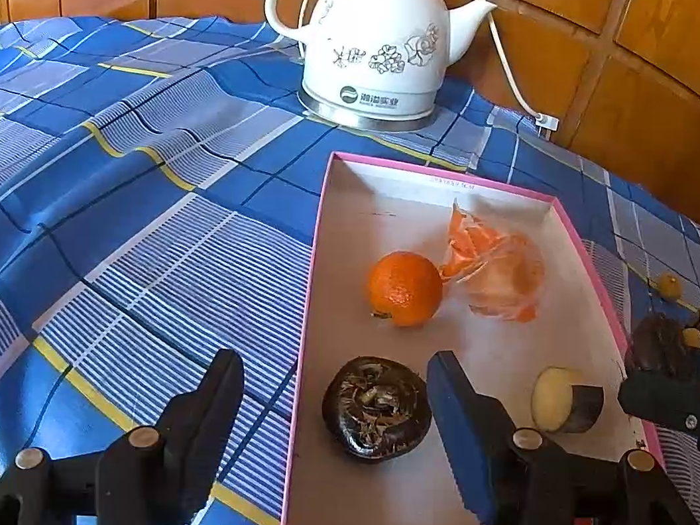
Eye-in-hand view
**Question:** would the whole orange at (404, 286) be more than 7.9cm across
Return a boolean.
**Answer:** False

**Question:** For this photo, is the whole orange at (404, 286) or the dark wrinkled fruit at (375, 406) closer to the camera?
**Answer:** The dark wrinkled fruit.

**Question:** Tell me how far into the scene the white electric kettle at (382, 38) sits, measured from the camera. (in centimetres)
**Answer:** Approx. 33.0cm.

